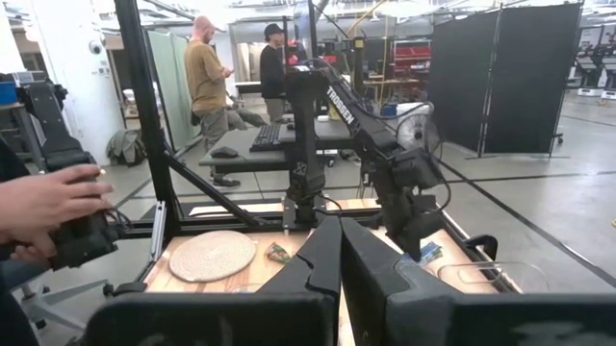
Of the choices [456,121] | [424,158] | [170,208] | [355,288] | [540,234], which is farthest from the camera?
[456,121]

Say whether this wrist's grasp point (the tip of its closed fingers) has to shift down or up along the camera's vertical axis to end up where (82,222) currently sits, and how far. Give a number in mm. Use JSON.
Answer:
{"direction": "down", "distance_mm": 46}

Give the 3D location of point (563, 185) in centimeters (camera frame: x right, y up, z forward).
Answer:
(254.0, -10.7, 307.4)

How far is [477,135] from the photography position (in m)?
3.818

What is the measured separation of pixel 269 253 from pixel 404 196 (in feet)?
1.103

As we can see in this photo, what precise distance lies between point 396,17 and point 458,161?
2.767m

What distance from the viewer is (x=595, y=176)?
322.0cm

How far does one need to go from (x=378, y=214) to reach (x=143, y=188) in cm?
340.4

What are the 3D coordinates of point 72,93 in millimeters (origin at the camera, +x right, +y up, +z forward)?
(-2783, 951, 3633)

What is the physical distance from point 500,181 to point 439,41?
7.209ft

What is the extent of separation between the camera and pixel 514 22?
326.8 centimetres

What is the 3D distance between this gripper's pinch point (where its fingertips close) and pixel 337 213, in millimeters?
791

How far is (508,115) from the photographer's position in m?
3.639

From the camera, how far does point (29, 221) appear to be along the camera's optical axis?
37.0cm

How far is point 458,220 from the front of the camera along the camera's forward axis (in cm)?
236.2

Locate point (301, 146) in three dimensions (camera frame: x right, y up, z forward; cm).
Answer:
(-1.7, 6.6, 74.5)

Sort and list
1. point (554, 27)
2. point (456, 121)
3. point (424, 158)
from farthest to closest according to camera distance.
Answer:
point (456, 121) → point (554, 27) → point (424, 158)

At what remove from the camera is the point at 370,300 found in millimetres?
69

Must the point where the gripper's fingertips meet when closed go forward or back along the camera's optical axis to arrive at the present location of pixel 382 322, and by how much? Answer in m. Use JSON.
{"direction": "back", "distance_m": 0.048}

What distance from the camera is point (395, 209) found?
58.7 centimetres

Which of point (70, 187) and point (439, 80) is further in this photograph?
point (439, 80)

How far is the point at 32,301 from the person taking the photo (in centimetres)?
146.4

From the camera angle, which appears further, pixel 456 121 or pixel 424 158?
pixel 456 121

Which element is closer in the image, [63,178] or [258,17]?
[63,178]

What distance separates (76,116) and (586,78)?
25.207 feet

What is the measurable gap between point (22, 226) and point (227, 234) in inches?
18.44

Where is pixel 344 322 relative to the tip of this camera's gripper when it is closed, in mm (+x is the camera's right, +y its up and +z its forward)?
(49, -233, 418)
